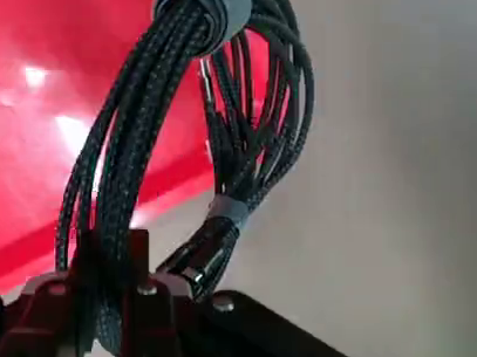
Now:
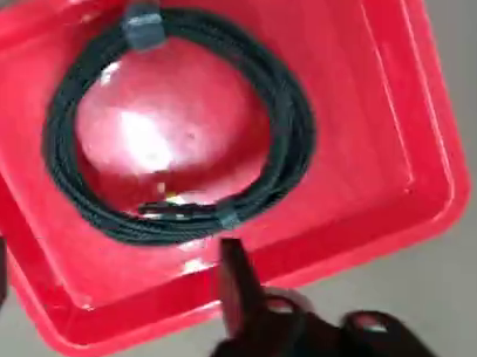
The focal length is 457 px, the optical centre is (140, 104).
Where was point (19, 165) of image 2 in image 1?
out of view
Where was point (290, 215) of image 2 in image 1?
hidden
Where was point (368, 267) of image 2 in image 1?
hidden
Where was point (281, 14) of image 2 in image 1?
out of view
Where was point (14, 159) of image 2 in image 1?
out of view
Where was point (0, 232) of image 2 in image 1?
out of view
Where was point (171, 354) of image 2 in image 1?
hidden
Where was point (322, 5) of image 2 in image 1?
out of view
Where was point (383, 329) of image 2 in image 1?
on the gripper
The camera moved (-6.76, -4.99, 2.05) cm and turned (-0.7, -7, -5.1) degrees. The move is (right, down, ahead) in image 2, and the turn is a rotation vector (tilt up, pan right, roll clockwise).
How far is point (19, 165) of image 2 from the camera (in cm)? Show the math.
Same point in image 1: out of view, so can't triangulate
Depth ≈ 34.4 cm
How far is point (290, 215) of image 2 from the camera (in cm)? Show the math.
Same point in image 1: hidden, so can't triangulate
Depth ≈ 35.4 cm
